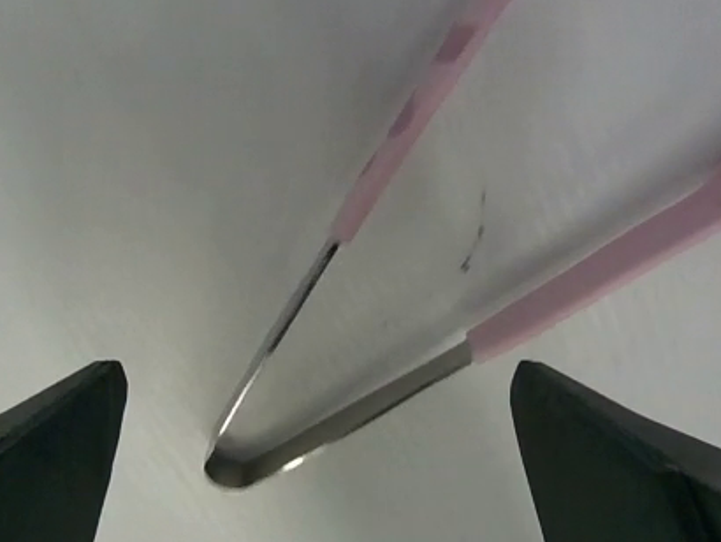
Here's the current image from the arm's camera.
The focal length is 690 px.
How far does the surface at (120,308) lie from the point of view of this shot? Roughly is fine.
8 inches.
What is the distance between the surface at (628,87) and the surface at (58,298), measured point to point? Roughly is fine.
Roughly 7 inches.
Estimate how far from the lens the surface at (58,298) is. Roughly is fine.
The camera is 8 inches from the surface at (58,298).
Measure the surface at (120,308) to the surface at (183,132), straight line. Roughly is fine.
About 2 inches, straight-line.
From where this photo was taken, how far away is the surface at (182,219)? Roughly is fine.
Depth: 7 inches.
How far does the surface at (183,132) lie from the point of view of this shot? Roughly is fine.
It's 7 inches away.
